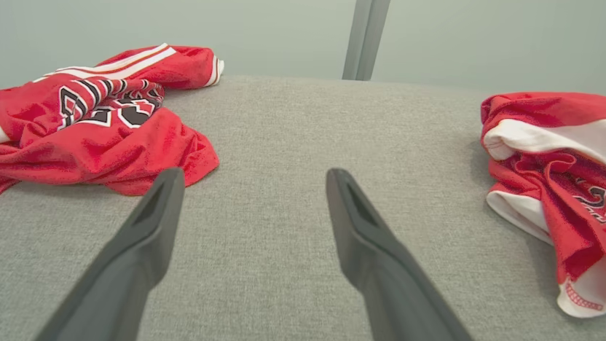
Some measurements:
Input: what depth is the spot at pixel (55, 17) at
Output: 0.669m.
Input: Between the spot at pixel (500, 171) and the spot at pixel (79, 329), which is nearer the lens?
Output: The spot at pixel (79, 329).
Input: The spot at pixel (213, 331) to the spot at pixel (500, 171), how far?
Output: 0.245m.
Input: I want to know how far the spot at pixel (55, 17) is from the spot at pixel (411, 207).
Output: 0.797m.
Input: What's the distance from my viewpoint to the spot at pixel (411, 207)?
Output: 0.283m.
